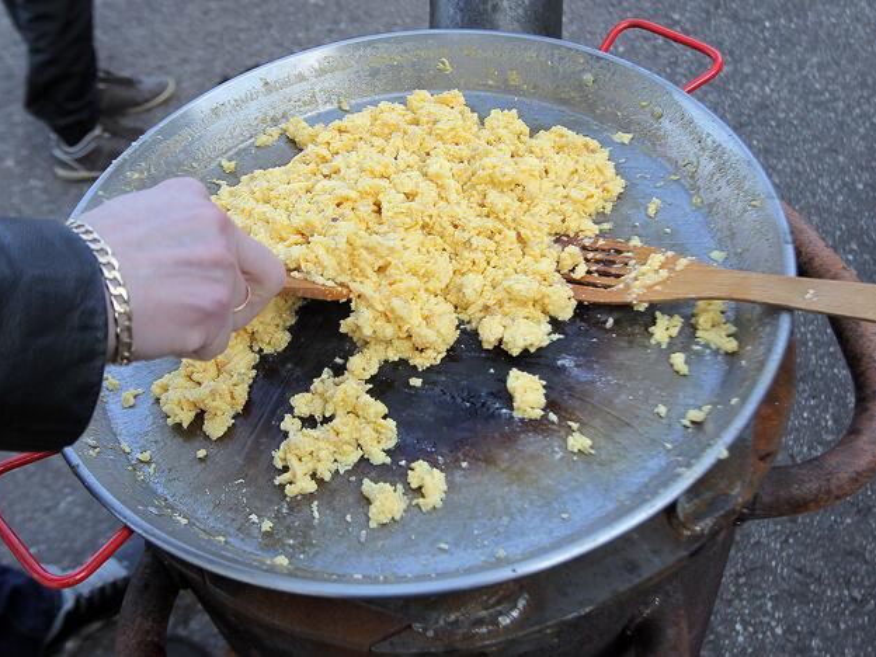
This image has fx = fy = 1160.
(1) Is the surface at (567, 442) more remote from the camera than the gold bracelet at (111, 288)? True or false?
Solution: true
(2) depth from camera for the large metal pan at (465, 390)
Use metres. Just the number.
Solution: 0.714
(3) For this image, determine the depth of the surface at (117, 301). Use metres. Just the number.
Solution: 0.584
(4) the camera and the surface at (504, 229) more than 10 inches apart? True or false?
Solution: true
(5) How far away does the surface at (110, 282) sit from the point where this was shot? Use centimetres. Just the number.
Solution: 58.2
